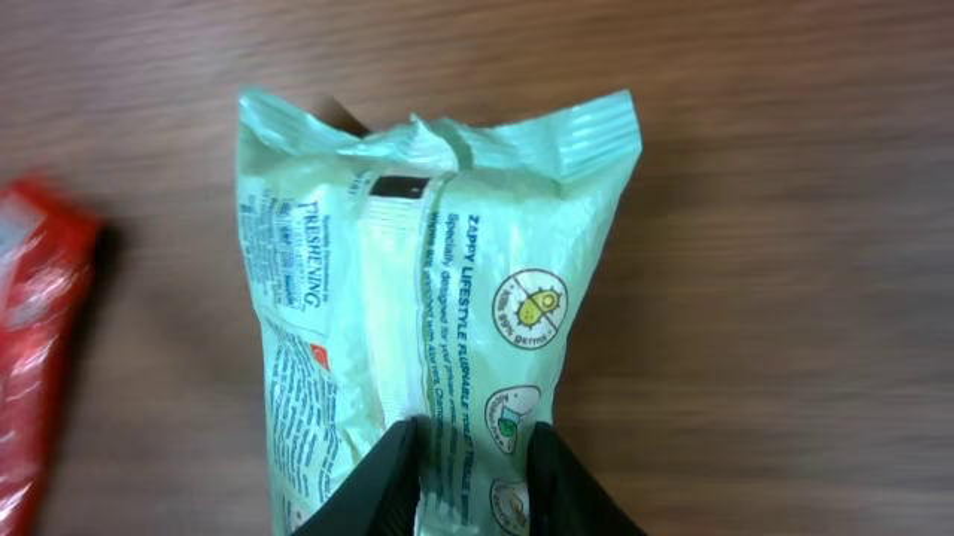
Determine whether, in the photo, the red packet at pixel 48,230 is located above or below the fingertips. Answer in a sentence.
In the photo, the red packet at pixel 48,230 is above the fingertips.

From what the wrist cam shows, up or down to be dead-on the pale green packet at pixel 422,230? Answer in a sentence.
To point straight at the pale green packet at pixel 422,230, the robot's hand shifts in its camera picture up.

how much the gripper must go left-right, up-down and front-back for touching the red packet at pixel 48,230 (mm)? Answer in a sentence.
Measured from the fingertips in the gripper frame, the red packet at pixel 48,230 lies 112 millimetres left, 27 millimetres up and 47 millimetres forward.

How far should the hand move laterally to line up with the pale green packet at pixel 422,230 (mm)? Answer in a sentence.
In the left-right direction, the pale green packet at pixel 422,230 is displaced from the claw by 8 millimetres left.

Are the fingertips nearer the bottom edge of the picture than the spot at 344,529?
No.

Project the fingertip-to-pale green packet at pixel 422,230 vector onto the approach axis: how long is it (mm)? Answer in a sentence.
In the gripper's forward direction, the gap from the tips to the pale green packet at pixel 422,230 measures 6 millimetres.

